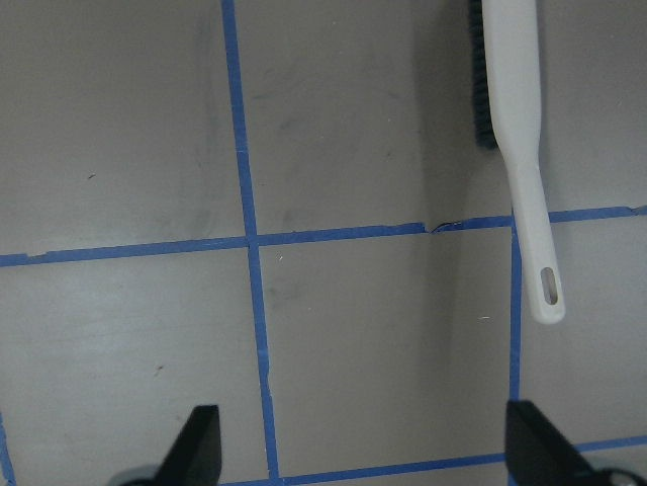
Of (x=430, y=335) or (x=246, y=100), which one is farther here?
(x=430, y=335)

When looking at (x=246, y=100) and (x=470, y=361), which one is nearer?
(x=246, y=100)

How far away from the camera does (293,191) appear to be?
15.87 inches

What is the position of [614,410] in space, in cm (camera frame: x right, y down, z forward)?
(28.8, 17.3, 47.0)

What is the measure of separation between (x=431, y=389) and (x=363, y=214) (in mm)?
183

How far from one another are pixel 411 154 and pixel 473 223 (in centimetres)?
8.5

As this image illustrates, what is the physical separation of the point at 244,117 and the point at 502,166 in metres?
0.229

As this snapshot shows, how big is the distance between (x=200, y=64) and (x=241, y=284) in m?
0.187

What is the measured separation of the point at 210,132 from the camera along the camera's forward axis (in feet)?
1.274

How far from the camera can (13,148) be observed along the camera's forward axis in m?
0.378

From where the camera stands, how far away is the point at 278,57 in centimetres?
38.1

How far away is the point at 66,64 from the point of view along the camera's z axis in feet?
1.211

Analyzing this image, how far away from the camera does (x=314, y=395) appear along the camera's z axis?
0.441 m

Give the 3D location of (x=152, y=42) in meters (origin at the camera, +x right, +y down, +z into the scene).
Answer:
(-0.141, -0.157, 0.371)

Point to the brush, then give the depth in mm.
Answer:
(517, 132), 355 mm

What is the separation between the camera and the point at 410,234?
41.8 centimetres

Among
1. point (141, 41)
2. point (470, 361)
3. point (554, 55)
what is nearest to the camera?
point (141, 41)

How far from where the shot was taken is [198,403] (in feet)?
1.421
